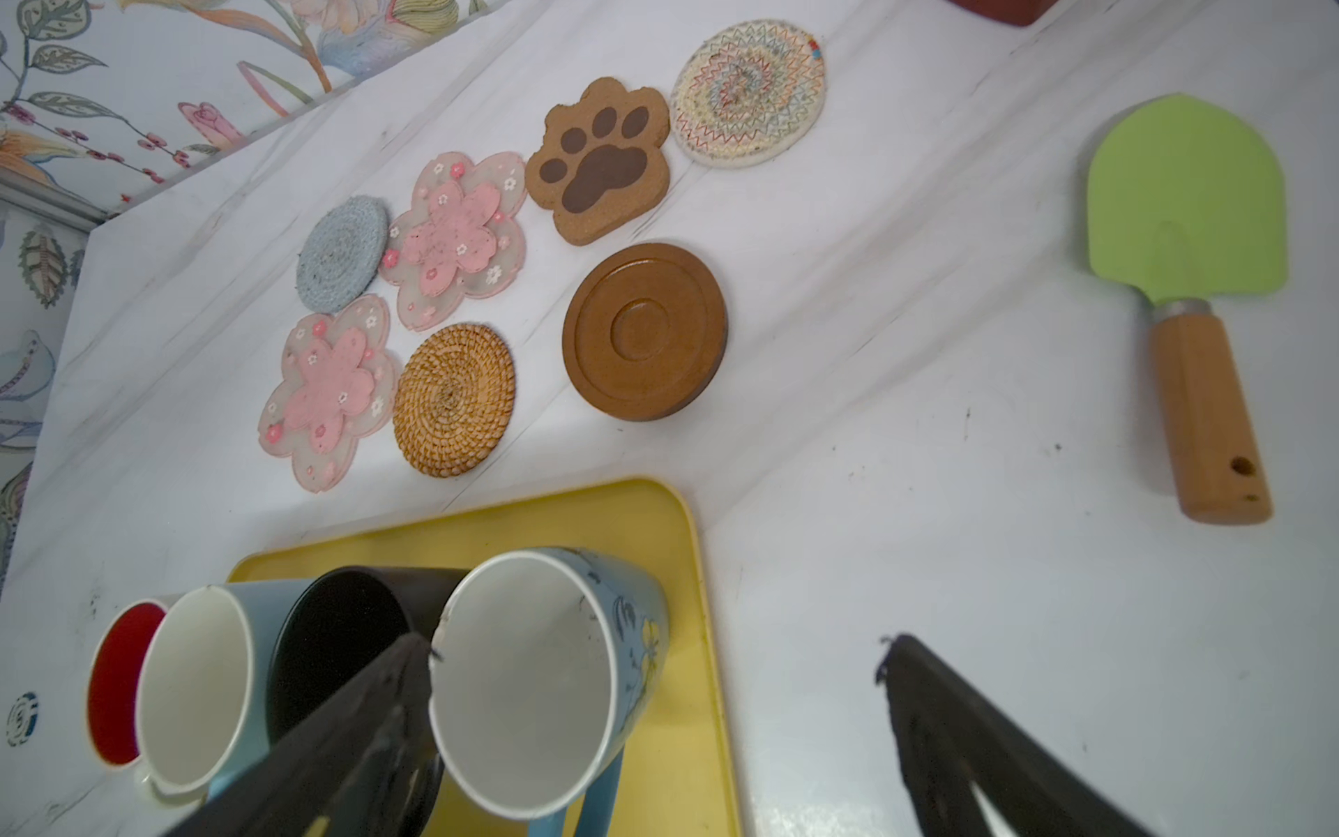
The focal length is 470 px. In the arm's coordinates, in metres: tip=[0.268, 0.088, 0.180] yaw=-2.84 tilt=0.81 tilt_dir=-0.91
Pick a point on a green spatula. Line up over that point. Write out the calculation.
Green spatula: pixel (1188, 234)
Going straight down, the gripper lands at: (757, 585)
Gap right in the image ≈ 0.207 m
Gap up in the image ≈ 0.147 m
Image right, in the arm's axes = (cos(yaw), sin(yaw)) = (cos(-2.84), sin(-2.84)) = (-0.955, -0.297)
Image up, in the arm's axes = (-sin(yaw), cos(yaw)) = (0.297, -0.955)
Move = gap right * image right + gap up * image up = 0.207 * (-0.955, -0.297) + 0.147 * (0.297, -0.955) = (-0.154, -0.202) m
New position = tip + move = (0.268, 0.088) + (-0.154, -0.202) = (0.114, -0.114) m
Distance to move = sqrt((-0.154)^2 + (-0.202)^2) = 0.254 m
Lined up already (within 0.02 m)? 0.254 >= 0.02, so no
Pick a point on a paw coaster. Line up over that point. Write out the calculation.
Paw coaster: pixel (597, 176)
Going straight down, the gripper lands at: (757, 585)
Gap right in the image ≈ -0.095 m
Gap up in the image ≈ 0.259 m
Image right, in the arm's axes = (cos(yaw), sin(yaw)) = (cos(-2.84), sin(-2.84)) = (-0.955, -0.297)
Image up, in the arm's axes = (-sin(yaw), cos(yaw)) = (0.297, -0.955)
Move = gap right * image right + gap up * image up = -0.095 * (-0.955, -0.297) + 0.259 * (0.297, -0.955) = (0.168, -0.219) m
New position = tip + move = (0.268, 0.088) + (0.168, -0.219) = (0.436, -0.131) m
Distance to move = sqrt(0.168^2 + (-0.219)^2) = 0.276 m
Lined up already (within 0.02 m)? 0.276 >= 0.02, so no
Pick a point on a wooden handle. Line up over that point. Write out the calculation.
Wooden handle: pixel (1206, 420)
Going straight down, the gripper lands at: (757, 585)
Gap right in the image ≈ 0.179 m
Gap up in the image ≈ 0.061 m
Image right, in the arm's axes = (cos(yaw), sin(yaw)) = (cos(-2.84), sin(-2.84)) = (-0.955, -0.297)
Image up, in the arm's axes = (-sin(yaw), cos(yaw)) = (0.297, -0.955)
Move = gap right * image right + gap up * image up = 0.179 * (-0.955, -0.297) + 0.061 * (0.297, -0.955) = (-0.153, -0.111) m
New position = tip + move = (0.268, 0.088) + (-0.153, -0.111) = (0.115, -0.023) m
Distance to move = sqrt((-0.153)^2 + (-0.111)^2) = 0.189 m
Lined up already (within 0.02 m)? 0.189 >= 0.02, so no
